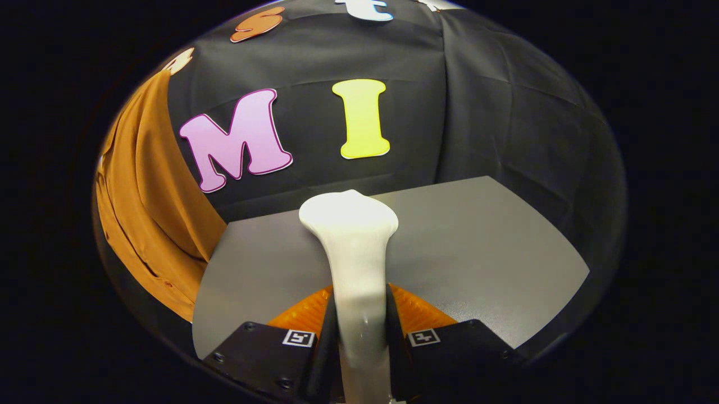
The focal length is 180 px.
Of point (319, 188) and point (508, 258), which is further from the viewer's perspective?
point (319, 188)

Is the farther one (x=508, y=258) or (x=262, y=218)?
(x=262, y=218)

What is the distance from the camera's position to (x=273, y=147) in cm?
50.4

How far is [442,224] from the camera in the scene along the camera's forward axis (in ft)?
0.710

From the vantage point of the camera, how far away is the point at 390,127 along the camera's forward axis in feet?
1.955

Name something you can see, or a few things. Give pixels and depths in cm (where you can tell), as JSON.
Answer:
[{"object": "white garment steamer", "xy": [354, 252]}, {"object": "black booth wall", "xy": [494, 124], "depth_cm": 48.4}, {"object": "grey table", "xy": [477, 252], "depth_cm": 17.0}, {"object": "orange-brown garment", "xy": [149, 207]}]

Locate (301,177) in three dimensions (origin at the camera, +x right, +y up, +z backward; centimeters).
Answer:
(-21.6, 12.8, -60.7)

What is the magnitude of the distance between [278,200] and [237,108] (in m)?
0.410

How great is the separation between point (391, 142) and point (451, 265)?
589 millimetres

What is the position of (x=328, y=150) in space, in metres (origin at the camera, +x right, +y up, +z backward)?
(-0.118, 0.230, -0.582)

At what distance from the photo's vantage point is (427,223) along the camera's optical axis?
0.729ft

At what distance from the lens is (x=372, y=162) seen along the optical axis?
0.664 metres

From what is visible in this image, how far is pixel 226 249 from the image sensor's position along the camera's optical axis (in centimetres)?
21.1

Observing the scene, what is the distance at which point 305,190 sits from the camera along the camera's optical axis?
641 millimetres

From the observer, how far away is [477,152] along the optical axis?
60.7 cm

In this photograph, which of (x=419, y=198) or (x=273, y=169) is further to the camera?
(x=273, y=169)

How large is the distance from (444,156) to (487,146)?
0.719ft

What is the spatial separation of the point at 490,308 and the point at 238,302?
10.10 inches
